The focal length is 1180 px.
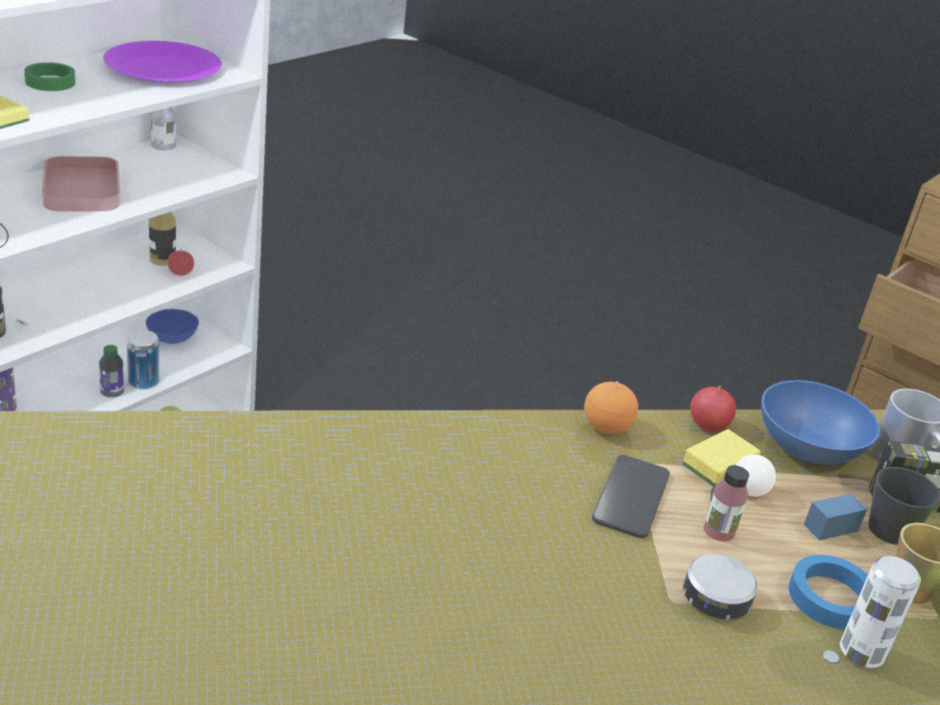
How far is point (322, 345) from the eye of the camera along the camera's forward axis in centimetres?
337.4

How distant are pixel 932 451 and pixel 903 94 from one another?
3.09 m

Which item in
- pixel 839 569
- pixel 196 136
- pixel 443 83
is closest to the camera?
pixel 839 569

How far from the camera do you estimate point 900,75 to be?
433.1 centimetres

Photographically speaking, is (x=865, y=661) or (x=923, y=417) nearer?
(x=865, y=661)

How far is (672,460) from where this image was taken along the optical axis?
167.0cm

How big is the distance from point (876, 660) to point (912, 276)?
181.3 centimetres

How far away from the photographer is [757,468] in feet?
5.22

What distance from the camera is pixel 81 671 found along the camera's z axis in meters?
1.23

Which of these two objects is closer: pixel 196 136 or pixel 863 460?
pixel 863 460

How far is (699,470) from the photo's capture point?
1641 millimetres

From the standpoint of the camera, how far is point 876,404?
303.1cm

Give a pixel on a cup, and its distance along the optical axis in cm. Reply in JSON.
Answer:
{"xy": [895, 511], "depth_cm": 154.1}

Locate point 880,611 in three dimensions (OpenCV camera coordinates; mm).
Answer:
(462, 291, 1327)

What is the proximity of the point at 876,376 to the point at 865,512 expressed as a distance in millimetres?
1526

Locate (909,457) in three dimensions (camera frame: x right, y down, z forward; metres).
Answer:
(0.597, 0.142, 1.600)

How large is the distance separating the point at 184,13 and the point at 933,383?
197.7cm

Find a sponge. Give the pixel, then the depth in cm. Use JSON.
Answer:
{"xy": [717, 456], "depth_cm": 164.5}

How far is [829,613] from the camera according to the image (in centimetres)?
141.7
